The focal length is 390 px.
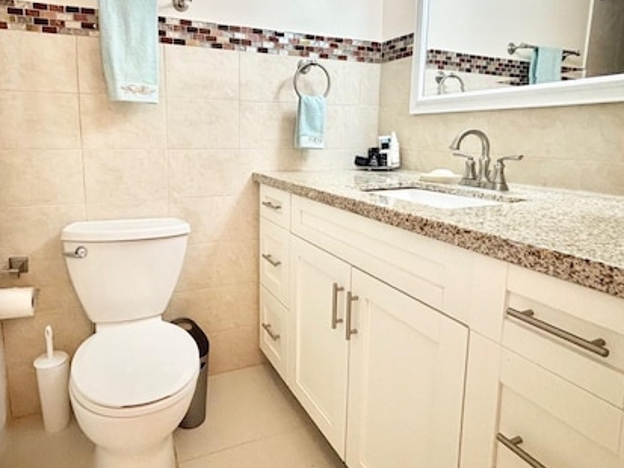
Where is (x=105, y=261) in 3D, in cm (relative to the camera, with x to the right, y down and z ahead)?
(-73, 9, 129)

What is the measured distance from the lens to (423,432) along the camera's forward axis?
3.08 feet

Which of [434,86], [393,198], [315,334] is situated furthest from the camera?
[434,86]

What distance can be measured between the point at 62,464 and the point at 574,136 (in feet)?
6.33

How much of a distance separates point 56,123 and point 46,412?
3.45 ft

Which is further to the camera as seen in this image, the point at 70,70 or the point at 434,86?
the point at 434,86

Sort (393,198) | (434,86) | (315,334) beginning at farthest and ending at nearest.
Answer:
(434,86) > (315,334) > (393,198)

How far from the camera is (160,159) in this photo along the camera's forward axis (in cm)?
145

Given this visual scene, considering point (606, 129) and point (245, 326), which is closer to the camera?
point (606, 129)

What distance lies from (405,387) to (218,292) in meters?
0.97

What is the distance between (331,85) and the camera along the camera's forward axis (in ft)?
5.73

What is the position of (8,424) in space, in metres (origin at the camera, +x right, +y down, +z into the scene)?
(-1.14, 0.71, 1.42)

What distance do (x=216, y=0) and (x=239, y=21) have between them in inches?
4.7

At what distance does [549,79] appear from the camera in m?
1.26

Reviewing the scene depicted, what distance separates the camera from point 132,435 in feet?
3.31

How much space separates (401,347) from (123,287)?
944mm

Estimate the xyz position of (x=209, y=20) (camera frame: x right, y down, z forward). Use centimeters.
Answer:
(-42, -86, 142)

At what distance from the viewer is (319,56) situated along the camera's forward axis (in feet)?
5.53

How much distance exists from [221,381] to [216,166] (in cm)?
94

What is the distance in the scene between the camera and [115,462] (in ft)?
3.64

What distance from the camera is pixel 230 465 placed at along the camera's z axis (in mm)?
1358

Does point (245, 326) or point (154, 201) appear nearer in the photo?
point (154, 201)

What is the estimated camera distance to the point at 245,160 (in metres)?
1.62
